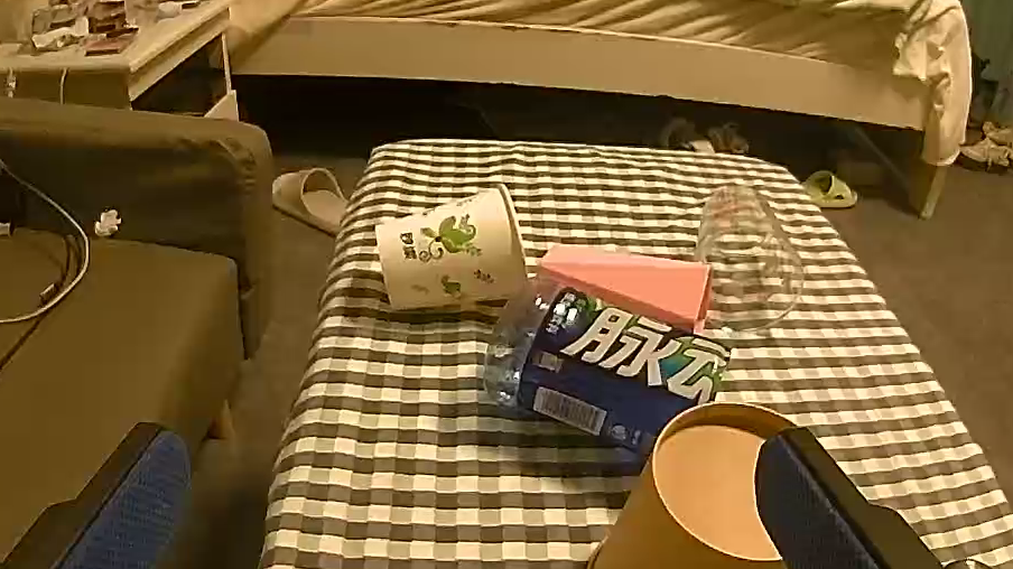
Operator: Someone meant to say 'the right one' of the printed white paper cup at <453, 248> and the blue-labelled bottle at <610, 365>, as the camera sees them, but said 'the left one' by mistake. Which did they intend, the blue-labelled bottle at <610, 365> or the printed white paper cup at <453, 248>?
Options: the blue-labelled bottle | the printed white paper cup
Robot: the blue-labelled bottle
Operator: After rotating the image 180 degrees, does the tan paper cup at <682, 561> appear to the left of the printed white paper cup at <453, 248>?
Options: yes | no
Robot: yes
Operator: After a quarter turn to the right, which edge would the tan paper cup at <682, 561> be closer to, the bottom or top?
Options: top | bottom
Robot: bottom
